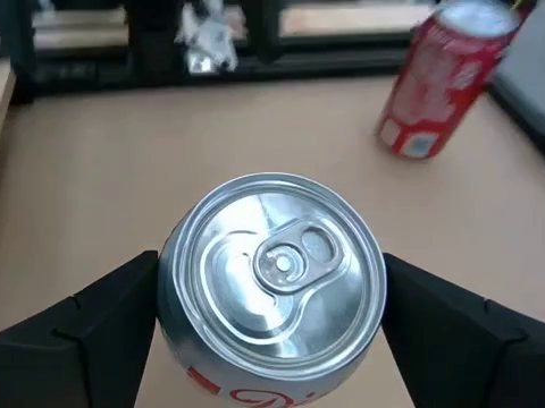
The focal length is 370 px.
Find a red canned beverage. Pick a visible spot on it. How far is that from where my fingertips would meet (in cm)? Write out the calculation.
Where the fingertips would meet: pixel (267, 270), depth: about 10.9 cm
Red canned beverage: pixel (463, 37), depth: about 25.8 cm
Forward = object depth - fingertip depth = 25.8 - 10.9 = 14.9 cm
Right of the fingertips: about 15.5 cm
Down from the fingertips: about -14.0 cm
Distance = sqrt(forward^2 + right^2 + down^2) = sqrt(14.9^2 + 15.5^2 + (-14.0)^2) = 25.7 cm
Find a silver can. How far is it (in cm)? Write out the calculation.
Position in the image: (271, 290)
Edge pixels: (158, 290), (385, 290)
Apparent size = 385 - 158 = 227 px
True size: about 5.6 cm
Distance = focal length * true size / apparent size = 370 * 5.6 / 227 = 9.1 cm
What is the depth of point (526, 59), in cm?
42.8
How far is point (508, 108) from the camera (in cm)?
38.7
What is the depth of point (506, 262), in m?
0.28
